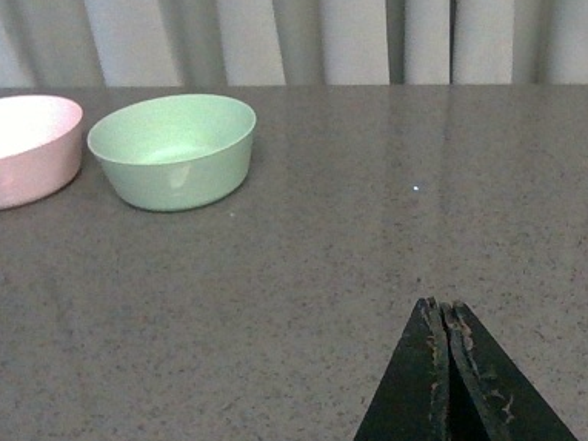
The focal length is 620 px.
the green bowl width (real): 99 millimeters
depth of the green bowl: 399 millimeters
